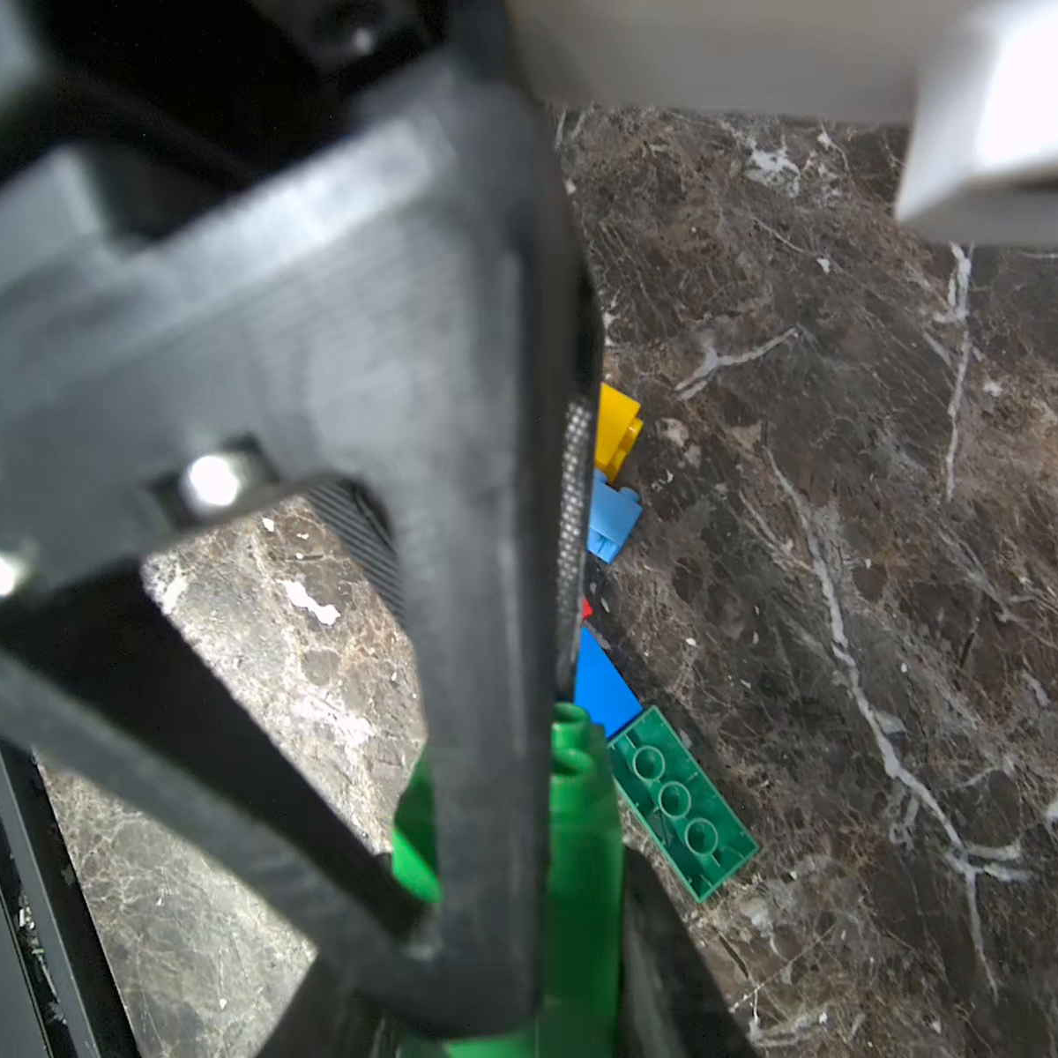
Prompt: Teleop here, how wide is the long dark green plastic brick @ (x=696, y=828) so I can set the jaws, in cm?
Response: 3.2 cm

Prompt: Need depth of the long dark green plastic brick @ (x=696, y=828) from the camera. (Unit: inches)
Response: 9.5 in

